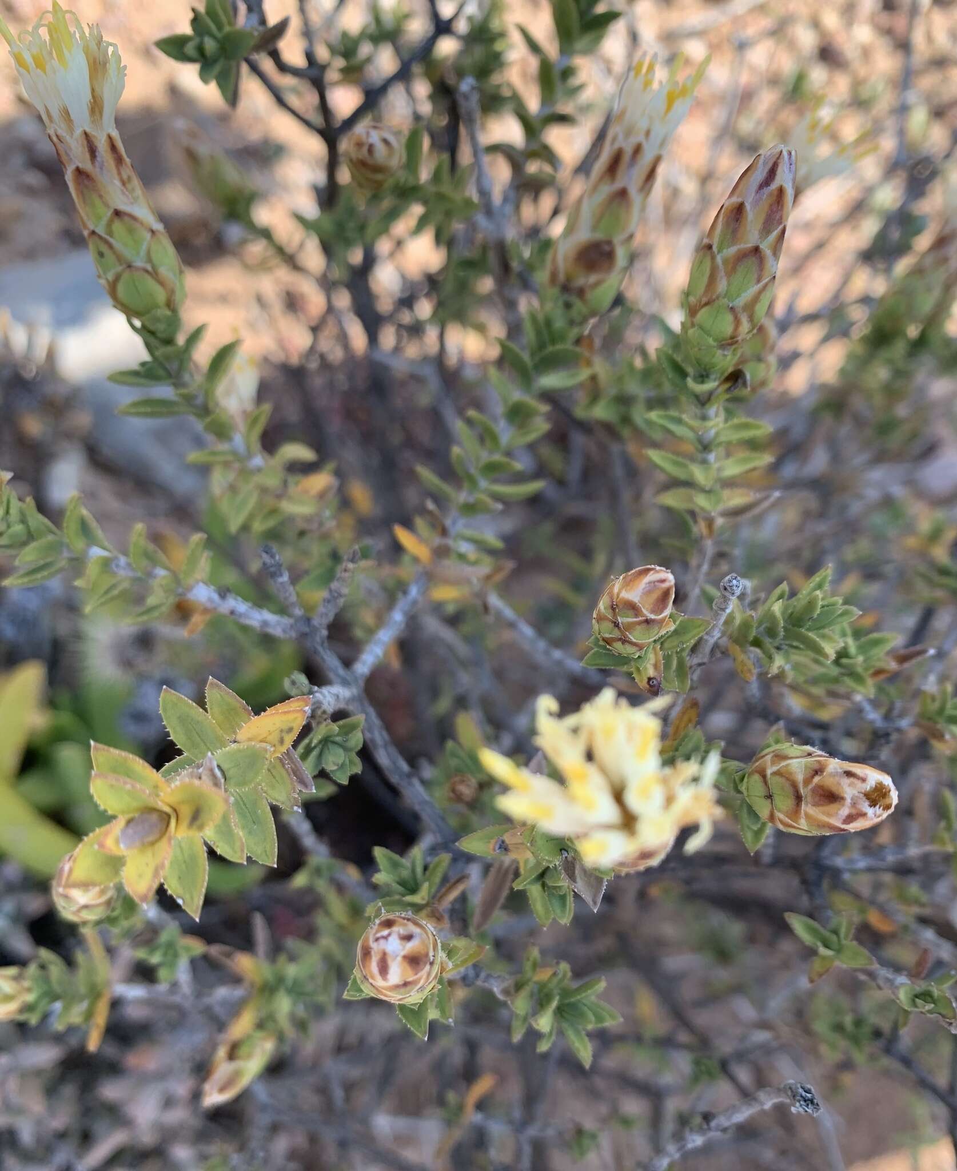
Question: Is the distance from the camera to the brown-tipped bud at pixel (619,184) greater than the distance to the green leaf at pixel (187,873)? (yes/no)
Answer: Yes

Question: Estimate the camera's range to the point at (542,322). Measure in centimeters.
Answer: Around 18.9 cm

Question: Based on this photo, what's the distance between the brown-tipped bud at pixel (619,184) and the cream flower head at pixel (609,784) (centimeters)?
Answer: Around 10.4 cm

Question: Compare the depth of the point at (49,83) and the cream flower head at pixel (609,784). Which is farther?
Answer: The point at (49,83)

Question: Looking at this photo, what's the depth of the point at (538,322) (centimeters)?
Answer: Around 18.8 cm

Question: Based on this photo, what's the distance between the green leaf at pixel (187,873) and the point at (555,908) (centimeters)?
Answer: Around 4.8 cm

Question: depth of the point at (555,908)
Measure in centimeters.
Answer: Around 14.8 cm

